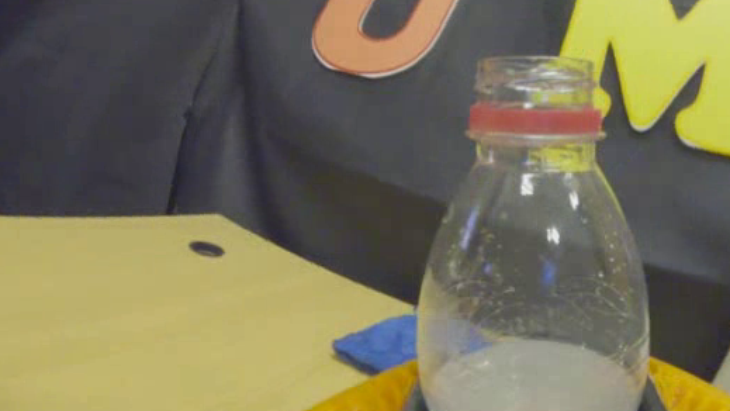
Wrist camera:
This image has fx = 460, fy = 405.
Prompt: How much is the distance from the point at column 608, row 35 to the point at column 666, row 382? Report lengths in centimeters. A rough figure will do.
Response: 58 centimeters

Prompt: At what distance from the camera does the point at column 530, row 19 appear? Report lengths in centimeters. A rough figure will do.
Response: 61 centimeters

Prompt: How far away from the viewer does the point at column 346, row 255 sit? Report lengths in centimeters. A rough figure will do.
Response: 80 centimeters

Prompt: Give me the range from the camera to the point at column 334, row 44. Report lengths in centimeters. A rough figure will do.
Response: 84 centimeters

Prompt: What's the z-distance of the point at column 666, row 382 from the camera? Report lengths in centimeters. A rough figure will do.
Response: 10 centimeters

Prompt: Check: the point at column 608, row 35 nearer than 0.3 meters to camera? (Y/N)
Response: N

